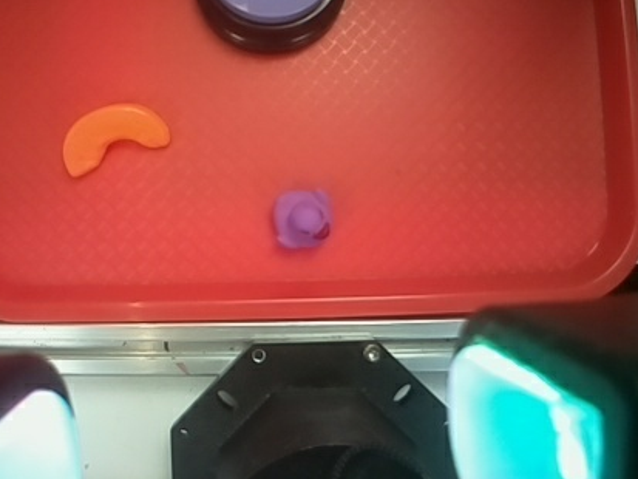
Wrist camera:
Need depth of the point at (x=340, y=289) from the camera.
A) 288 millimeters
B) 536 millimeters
A
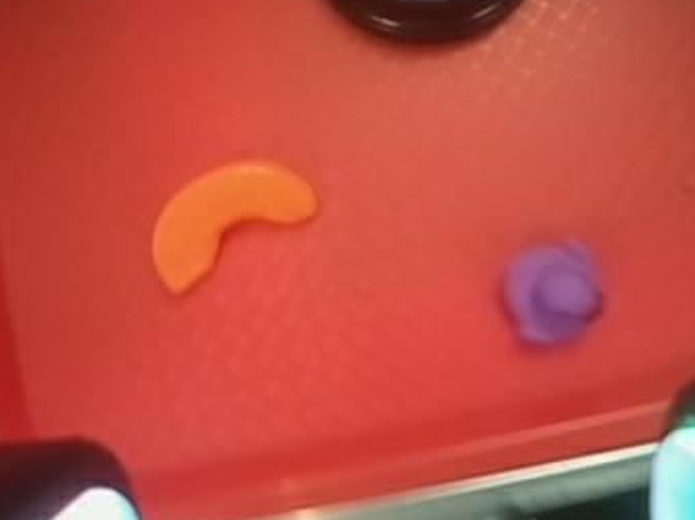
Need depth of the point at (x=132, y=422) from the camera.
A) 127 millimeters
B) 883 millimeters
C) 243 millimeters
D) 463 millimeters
C
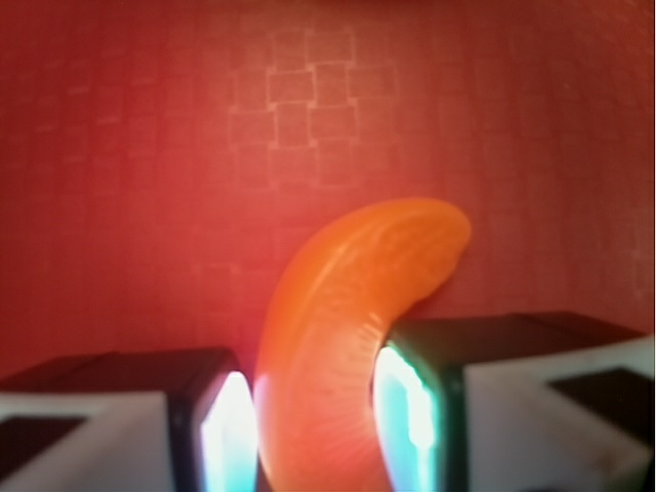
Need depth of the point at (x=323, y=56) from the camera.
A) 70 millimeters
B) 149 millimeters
A
